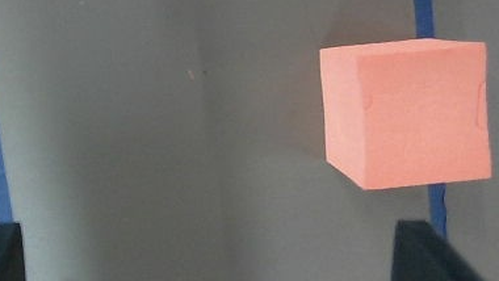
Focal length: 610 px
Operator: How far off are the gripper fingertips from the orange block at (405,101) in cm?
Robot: 15.8 centimeters
